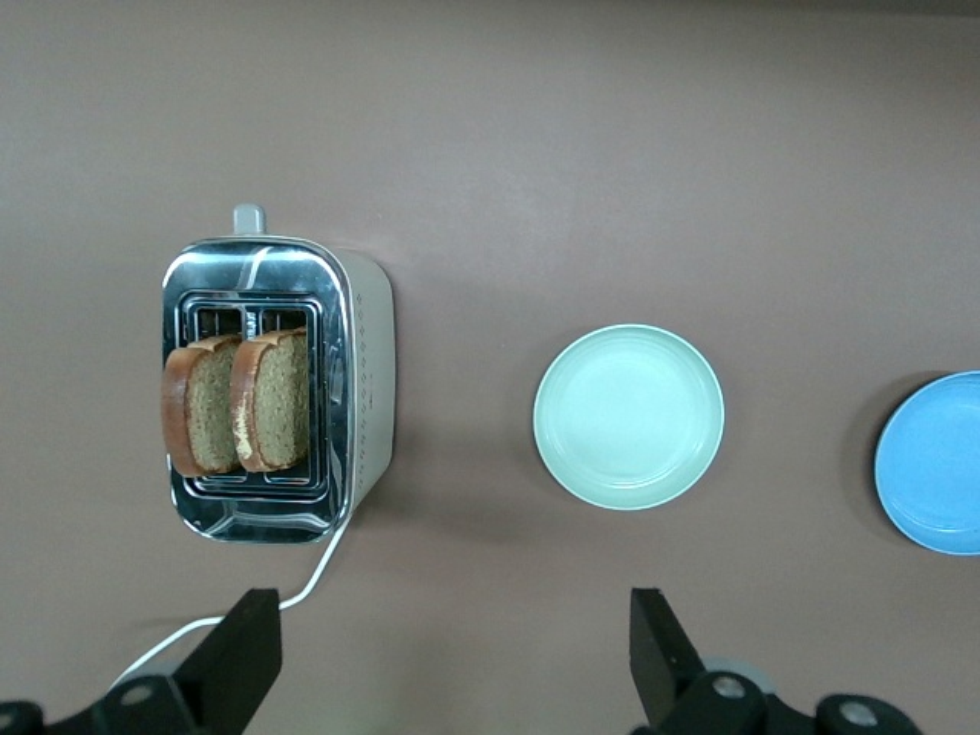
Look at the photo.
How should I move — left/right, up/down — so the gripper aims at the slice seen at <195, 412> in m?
left: 0.210 m, then up: 0.010 m

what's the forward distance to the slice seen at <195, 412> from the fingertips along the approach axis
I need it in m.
0.270 m

